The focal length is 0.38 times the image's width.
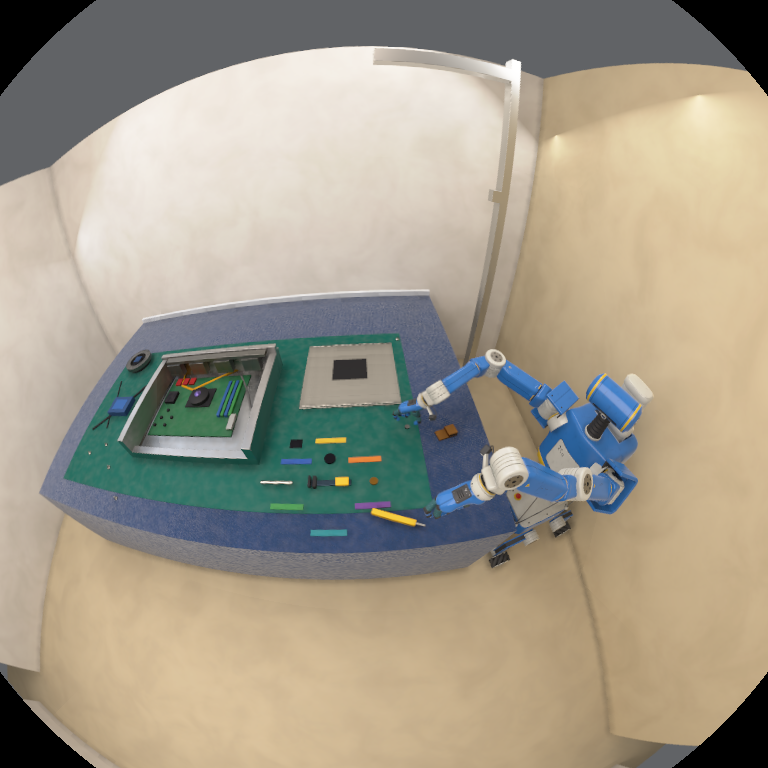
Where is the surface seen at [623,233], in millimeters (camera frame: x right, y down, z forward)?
(1180, -742, 940)

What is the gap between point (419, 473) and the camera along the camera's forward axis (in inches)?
42.66

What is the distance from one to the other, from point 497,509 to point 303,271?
1979mm

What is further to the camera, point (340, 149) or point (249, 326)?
point (249, 326)

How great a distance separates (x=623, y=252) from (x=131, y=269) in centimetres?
347.2

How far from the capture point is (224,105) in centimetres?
103.7

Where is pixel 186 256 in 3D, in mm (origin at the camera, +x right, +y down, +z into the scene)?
(-1557, -1005, 1756)

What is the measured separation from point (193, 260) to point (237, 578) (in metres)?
2.27

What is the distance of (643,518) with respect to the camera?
0.88 m

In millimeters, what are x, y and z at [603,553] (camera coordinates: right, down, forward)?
(1251, 966, 1110)

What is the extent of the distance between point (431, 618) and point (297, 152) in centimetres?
288.1

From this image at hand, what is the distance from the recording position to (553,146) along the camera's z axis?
121.9cm

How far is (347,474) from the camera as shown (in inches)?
42.40

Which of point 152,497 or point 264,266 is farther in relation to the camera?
point 264,266

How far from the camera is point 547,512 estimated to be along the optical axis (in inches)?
50.71

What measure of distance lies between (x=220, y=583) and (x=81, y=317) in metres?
2.75

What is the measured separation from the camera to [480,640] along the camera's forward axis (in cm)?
106.2

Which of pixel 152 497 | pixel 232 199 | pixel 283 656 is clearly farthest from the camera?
pixel 232 199

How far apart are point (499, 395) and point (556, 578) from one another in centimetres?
156.9

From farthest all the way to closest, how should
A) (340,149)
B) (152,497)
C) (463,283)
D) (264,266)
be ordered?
1. (463,283)
2. (264,266)
3. (340,149)
4. (152,497)

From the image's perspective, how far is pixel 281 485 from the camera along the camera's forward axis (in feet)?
3.37

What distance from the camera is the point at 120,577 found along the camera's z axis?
1069 millimetres

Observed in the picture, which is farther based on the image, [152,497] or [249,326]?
[249,326]
